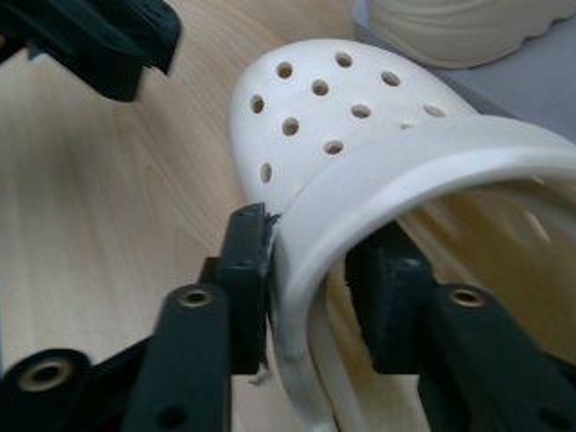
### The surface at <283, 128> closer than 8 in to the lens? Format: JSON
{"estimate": true}

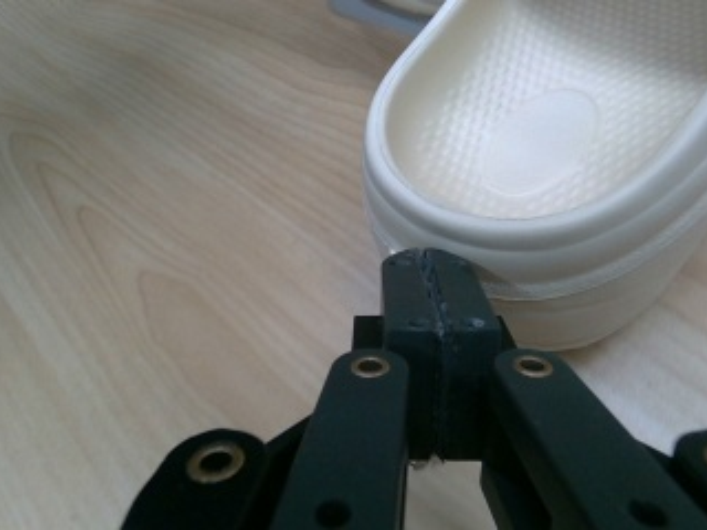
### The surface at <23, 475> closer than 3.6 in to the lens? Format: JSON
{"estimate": false}

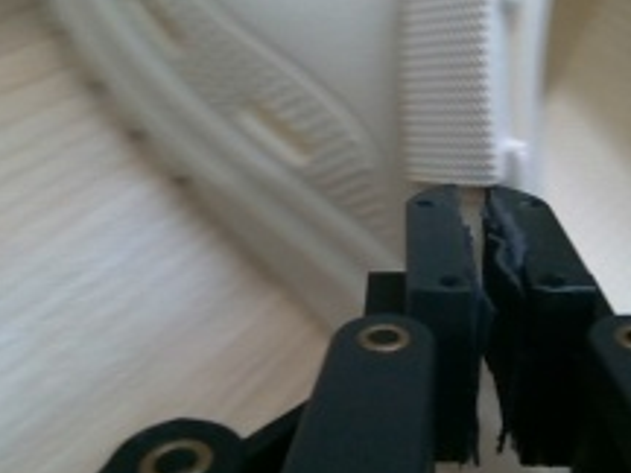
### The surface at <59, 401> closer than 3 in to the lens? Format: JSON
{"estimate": false}

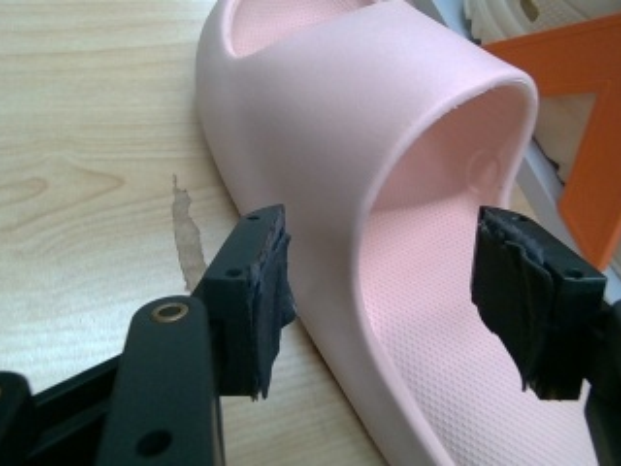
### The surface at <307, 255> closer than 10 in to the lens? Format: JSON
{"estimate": true}

